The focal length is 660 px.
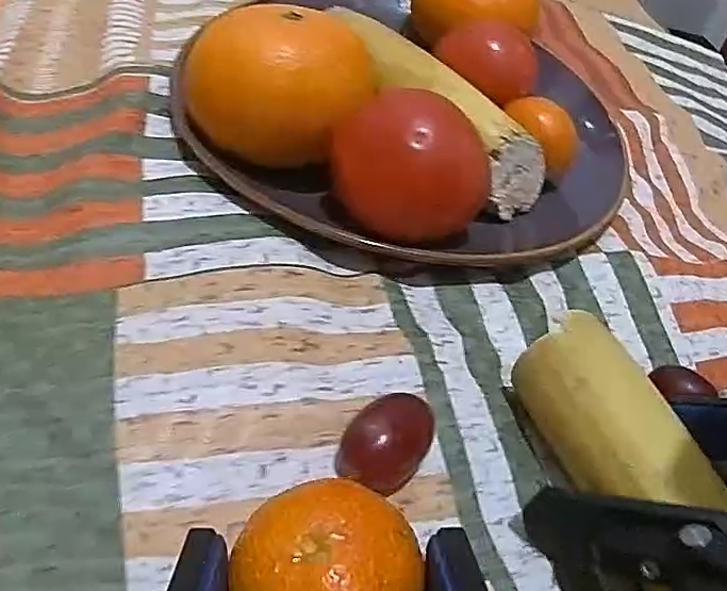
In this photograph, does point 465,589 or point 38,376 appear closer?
point 465,589

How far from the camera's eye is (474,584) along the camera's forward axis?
95 millimetres

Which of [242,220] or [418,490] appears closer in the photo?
[418,490]

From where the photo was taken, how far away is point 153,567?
135 millimetres

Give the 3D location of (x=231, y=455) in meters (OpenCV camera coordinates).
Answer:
(-0.033, 0.039, 0.157)

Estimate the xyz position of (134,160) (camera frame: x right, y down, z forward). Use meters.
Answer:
(-0.082, -0.050, 0.224)

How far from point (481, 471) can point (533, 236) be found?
95mm

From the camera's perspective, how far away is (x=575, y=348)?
0.17 metres

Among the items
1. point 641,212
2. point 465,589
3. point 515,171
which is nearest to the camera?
point 465,589

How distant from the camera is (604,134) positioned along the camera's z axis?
0.28 metres

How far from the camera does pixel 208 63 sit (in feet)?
0.67

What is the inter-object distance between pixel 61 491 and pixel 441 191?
0.14 meters

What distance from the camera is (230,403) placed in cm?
16.6

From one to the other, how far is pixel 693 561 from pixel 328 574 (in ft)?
0.24

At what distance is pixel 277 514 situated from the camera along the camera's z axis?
11.2 centimetres

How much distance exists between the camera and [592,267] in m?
0.23

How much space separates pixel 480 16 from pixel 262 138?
13.5 centimetres

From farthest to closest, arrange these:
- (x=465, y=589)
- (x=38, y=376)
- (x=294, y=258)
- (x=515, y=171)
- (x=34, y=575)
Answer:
1. (x=515, y=171)
2. (x=294, y=258)
3. (x=38, y=376)
4. (x=34, y=575)
5. (x=465, y=589)

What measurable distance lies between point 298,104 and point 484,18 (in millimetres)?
125

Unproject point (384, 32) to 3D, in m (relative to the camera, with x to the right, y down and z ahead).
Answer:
(0.009, -0.108, 0.253)

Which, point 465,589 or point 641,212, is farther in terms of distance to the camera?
point 641,212

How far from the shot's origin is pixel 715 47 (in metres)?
1.99

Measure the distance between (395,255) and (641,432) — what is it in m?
0.09
